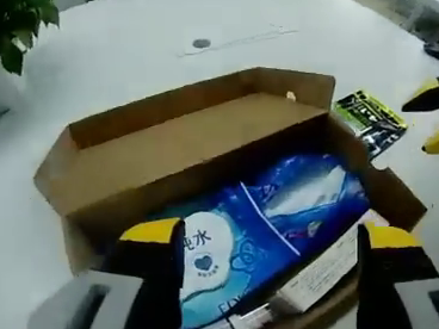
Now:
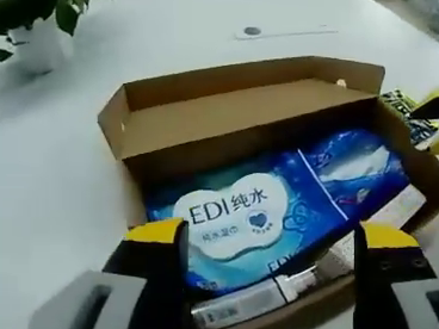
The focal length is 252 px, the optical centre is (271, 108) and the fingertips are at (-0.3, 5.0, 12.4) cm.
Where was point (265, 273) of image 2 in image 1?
[216, 315]
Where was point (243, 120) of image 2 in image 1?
[188, 155]
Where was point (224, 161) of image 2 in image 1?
[167, 202]
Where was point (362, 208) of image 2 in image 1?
[314, 241]
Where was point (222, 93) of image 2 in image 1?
[169, 120]
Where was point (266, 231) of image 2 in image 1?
[212, 274]
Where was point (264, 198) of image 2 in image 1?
[208, 239]
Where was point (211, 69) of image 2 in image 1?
[155, 97]
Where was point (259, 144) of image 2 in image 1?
[202, 179]
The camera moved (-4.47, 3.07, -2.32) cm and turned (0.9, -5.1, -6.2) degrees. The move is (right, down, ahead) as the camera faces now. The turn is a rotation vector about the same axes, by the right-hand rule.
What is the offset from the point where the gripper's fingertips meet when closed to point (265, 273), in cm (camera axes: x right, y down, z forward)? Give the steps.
Same point in image 1: (216, 315)
Lens distortion: too large to triangulate
Depth by eye ≈ 18.1 cm
Right of the camera ≈ -0.6 cm
Down from the camera ≈ 14.1 cm
Offset = (right, down, depth) - fingertips = (-0.6, 14.1, 18.1) - (-0.3, 5.0, 12.4) = (-0.3, 9.1, 5.7) cm
Would closing now pinch that exact spot? no
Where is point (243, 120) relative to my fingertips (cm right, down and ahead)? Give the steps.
Same point in image 1: (188, 155)
Lens distortion: too large to triangulate
Depth by eye ≈ 24.2 cm
Right of the camera = (x - centre x) × depth / focal length = (243 - 271) × 24.2 / 252 = -2.7 cm
Down from the camera = (y - centre y) × depth / focal length = (120 - 108) × 24.2 / 252 = 1.2 cm
Offset = (right, down, depth) - fingertips = (-2.7, 1.2, 24.2) - (-0.3, 5.0, 12.4) = (-2.4, -3.8, 11.8) cm
Would closing now pinch that exact spot? no
